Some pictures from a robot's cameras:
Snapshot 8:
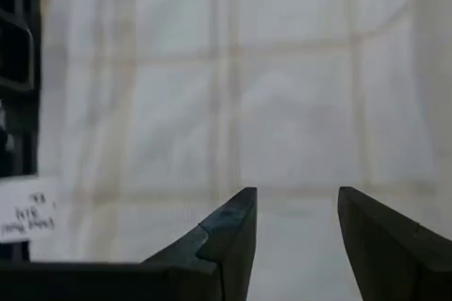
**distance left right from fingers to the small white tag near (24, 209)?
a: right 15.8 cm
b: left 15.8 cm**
b

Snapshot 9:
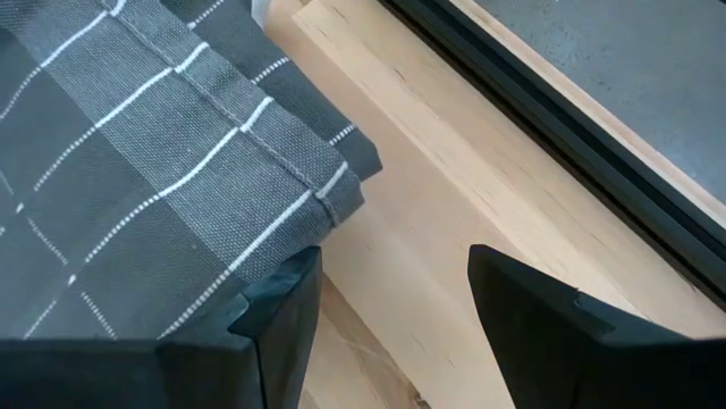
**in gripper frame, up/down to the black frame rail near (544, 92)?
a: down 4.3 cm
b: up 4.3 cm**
b

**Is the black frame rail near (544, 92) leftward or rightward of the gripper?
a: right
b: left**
a

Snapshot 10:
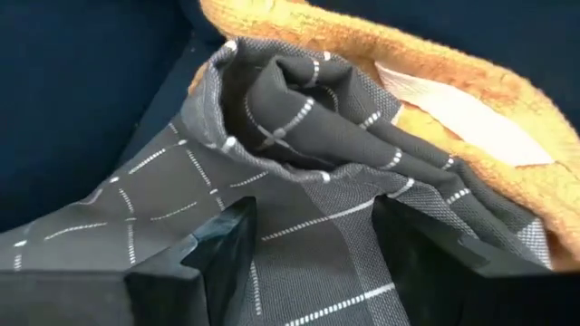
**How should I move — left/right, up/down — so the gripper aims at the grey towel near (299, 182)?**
Left 0.6 cm and up 0.9 cm

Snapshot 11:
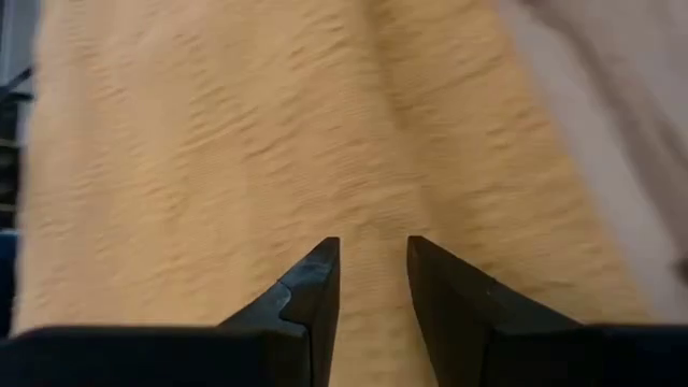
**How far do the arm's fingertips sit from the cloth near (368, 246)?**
1.7 cm

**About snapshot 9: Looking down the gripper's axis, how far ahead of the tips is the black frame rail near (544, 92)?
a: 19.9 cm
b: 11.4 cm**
b

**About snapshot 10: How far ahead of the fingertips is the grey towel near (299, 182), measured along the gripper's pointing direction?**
0.8 cm

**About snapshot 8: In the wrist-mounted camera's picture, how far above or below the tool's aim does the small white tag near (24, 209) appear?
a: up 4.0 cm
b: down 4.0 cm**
b

